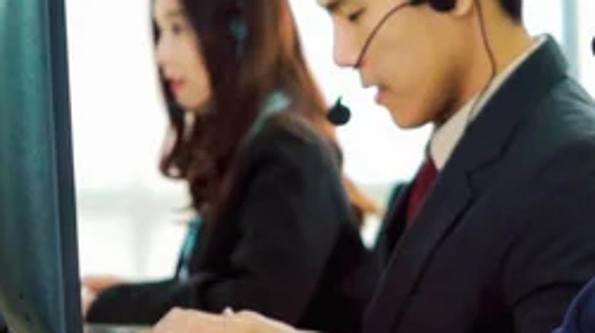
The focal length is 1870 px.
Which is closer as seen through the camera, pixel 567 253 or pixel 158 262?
pixel 567 253

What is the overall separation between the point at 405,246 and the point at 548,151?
228 millimetres

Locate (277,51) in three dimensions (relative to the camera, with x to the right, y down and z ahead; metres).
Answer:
(-0.04, -0.22, 3.52)

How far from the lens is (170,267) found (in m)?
5.50

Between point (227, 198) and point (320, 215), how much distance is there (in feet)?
0.65

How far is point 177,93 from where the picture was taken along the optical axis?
3680mm

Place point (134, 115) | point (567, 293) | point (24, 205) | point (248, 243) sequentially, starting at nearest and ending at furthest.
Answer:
1. point (24, 205)
2. point (567, 293)
3. point (248, 243)
4. point (134, 115)

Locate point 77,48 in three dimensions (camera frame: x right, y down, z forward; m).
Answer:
(-0.63, -0.34, 5.41)

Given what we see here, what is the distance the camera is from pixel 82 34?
17.7ft

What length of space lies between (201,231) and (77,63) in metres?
1.97

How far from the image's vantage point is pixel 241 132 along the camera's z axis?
11.4 ft

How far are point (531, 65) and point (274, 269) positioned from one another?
3.43 ft

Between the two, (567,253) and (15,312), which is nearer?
(15,312)

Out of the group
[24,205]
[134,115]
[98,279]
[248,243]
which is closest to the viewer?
[24,205]

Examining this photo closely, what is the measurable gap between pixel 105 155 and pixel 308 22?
702 mm

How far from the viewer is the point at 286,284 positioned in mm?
3192

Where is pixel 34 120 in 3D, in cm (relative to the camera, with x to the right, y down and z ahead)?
(-16, -3, 118)

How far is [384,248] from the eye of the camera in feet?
8.76

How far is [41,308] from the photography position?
47.0 inches

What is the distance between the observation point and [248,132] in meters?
3.42

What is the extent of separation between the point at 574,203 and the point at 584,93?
0.66 feet

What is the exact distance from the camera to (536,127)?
2.19 metres

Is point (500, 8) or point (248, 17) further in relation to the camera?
point (248, 17)
